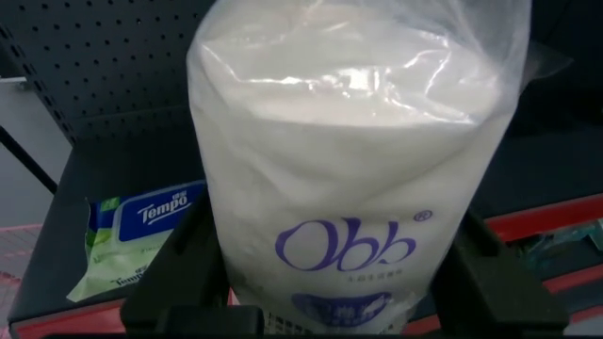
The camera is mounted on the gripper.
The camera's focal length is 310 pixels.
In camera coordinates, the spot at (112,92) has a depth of 19.4 inches.
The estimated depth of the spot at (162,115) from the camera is 21.0 inches.
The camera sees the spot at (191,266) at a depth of 3.4 inches.
